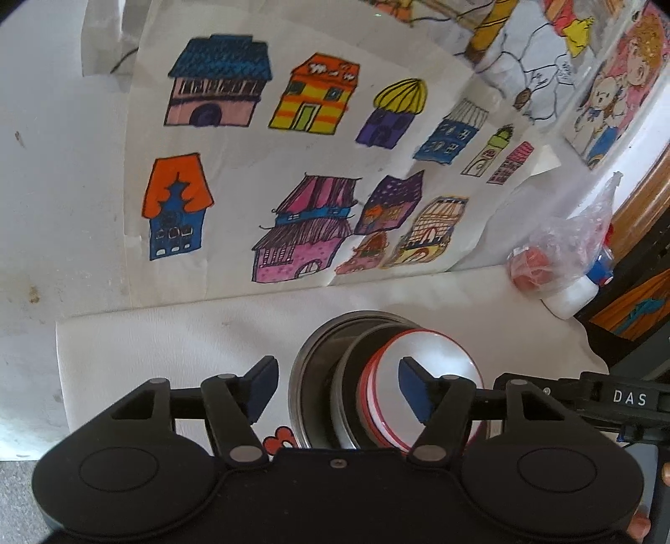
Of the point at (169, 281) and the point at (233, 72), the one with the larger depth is the point at (169, 281).
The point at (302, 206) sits 21 cm from the camera.
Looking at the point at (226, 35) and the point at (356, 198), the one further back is the point at (356, 198).
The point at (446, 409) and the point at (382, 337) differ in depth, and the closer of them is the point at (446, 409).
